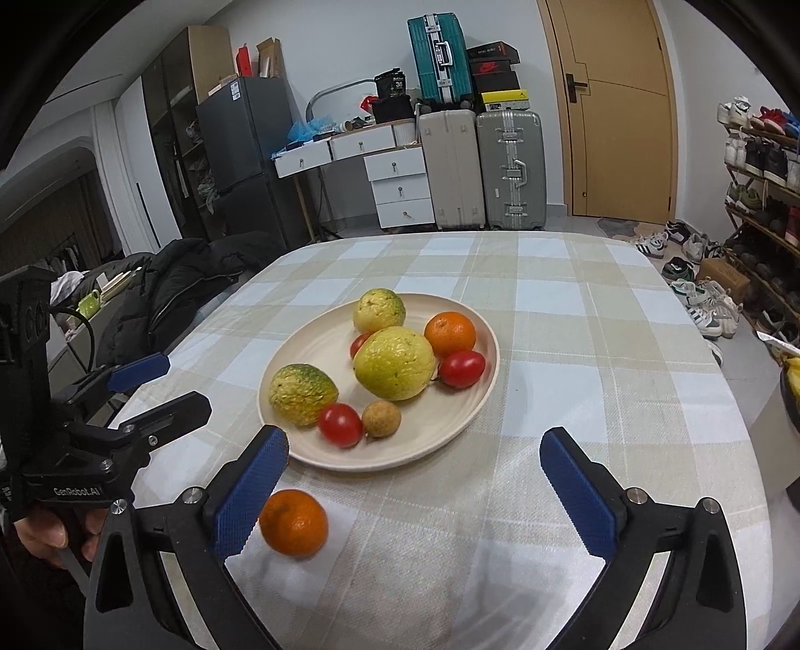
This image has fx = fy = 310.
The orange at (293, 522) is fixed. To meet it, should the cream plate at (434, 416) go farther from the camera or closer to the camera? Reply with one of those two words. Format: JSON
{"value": "closer"}
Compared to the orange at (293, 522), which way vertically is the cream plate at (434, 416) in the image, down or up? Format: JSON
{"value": "up"}
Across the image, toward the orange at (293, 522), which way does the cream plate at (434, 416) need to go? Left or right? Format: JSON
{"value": "left"}
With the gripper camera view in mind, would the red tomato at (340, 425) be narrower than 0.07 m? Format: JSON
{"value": true}
